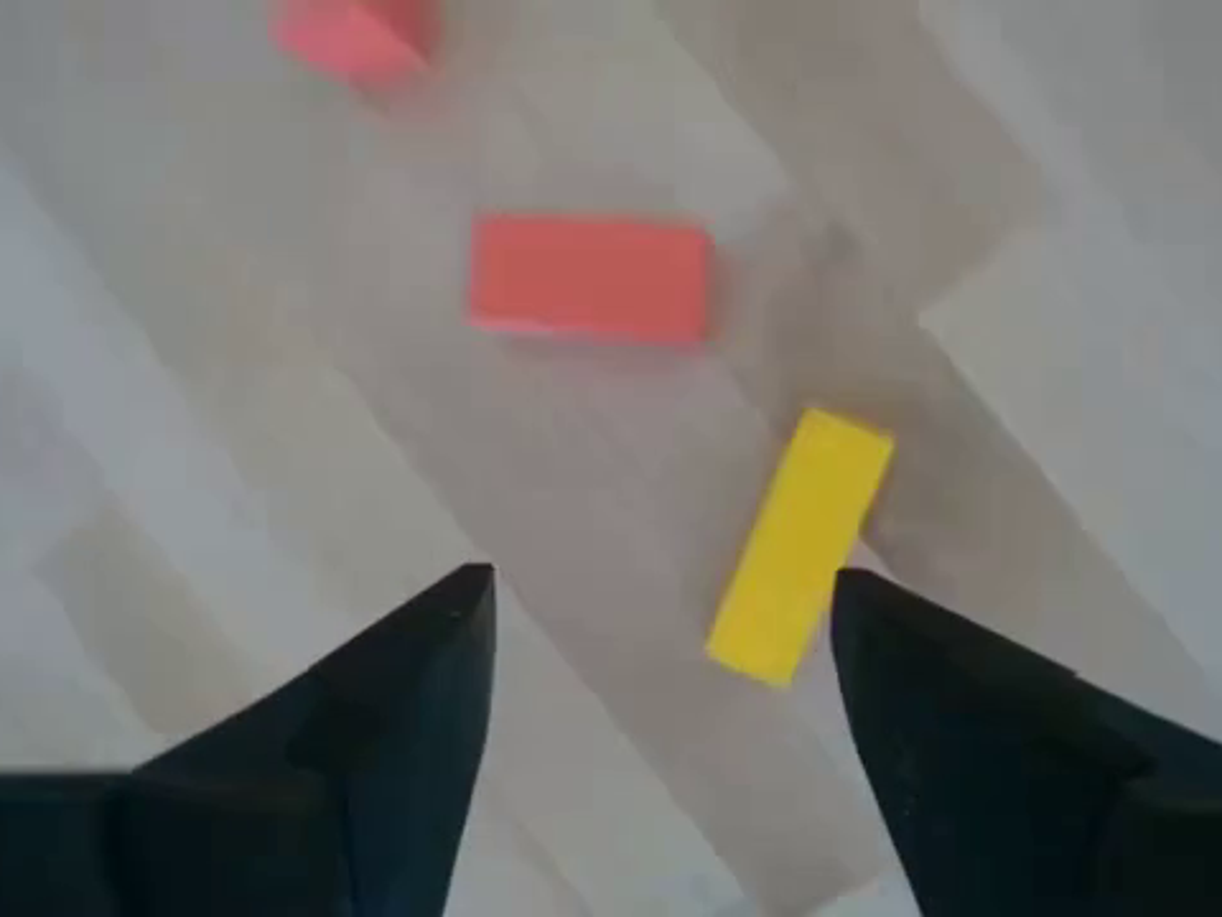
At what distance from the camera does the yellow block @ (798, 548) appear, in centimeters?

Estimated at 22.5 centimeters.

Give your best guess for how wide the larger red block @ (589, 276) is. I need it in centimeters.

That'd be about 3.0 centimeters.

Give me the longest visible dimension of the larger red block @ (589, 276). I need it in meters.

Around 0.064 meters long.

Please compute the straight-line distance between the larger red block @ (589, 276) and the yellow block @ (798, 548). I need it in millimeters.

I get 92 millimeters.

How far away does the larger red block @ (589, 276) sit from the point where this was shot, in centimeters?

The camera is 21.2 centimeters from the larger red block @ (589, 276).

